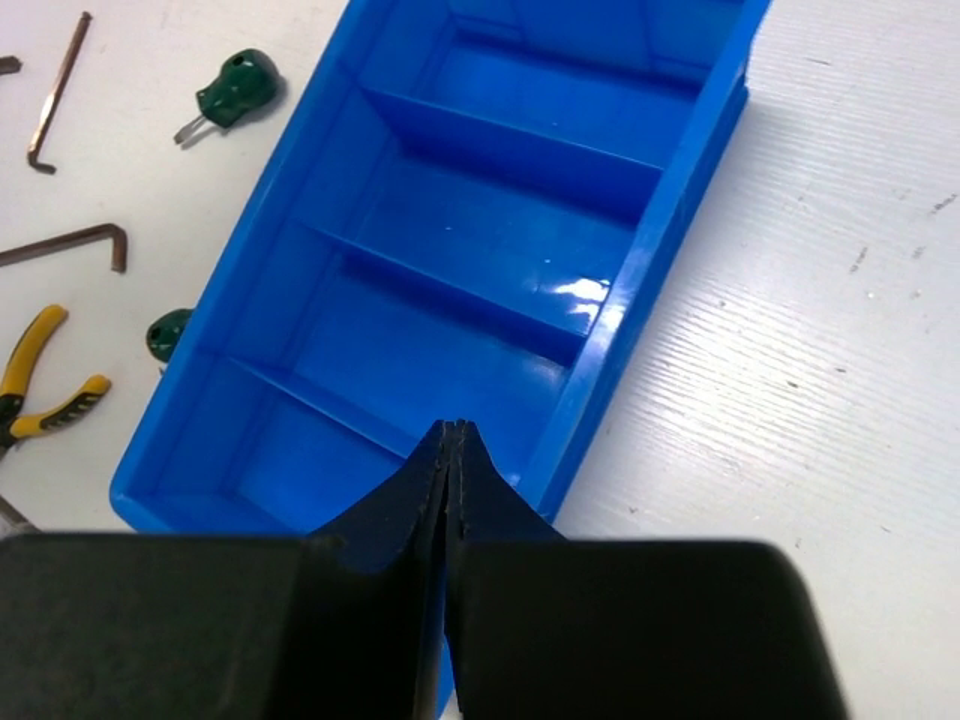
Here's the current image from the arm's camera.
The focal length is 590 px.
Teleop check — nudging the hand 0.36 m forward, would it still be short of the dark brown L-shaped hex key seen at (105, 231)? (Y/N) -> N
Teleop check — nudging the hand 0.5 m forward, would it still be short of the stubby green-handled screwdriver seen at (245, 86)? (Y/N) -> N
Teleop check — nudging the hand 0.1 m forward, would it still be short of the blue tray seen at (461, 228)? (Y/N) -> Y
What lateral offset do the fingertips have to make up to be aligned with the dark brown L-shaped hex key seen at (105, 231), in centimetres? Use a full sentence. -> For the fingers to line up with the dark brown L-shaped hex key seen at (105, 231), the hand should shift 28.1 cm to the left.
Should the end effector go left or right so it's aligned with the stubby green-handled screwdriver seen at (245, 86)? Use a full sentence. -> With respect to the fingers, the stubby green-handled screwdriver seen at (245, 86) is located on the left.
